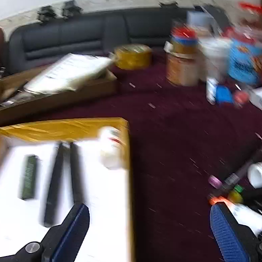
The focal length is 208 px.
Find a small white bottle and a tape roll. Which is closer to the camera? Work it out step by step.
Small white bottle: pixel (109, 147), depth ~ 27.8 cm
Tape roll: pixel (133, 56), depth ~ 55.0 cm
Depths: 27.8 < 55.0
Closer to the camera: small white bottle
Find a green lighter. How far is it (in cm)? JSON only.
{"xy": [28, 176], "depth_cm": 25.7}
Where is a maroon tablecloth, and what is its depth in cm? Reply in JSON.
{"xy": [186, 132], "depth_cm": 35.6}
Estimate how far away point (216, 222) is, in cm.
10.8
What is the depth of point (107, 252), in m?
0.200
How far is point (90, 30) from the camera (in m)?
1.254
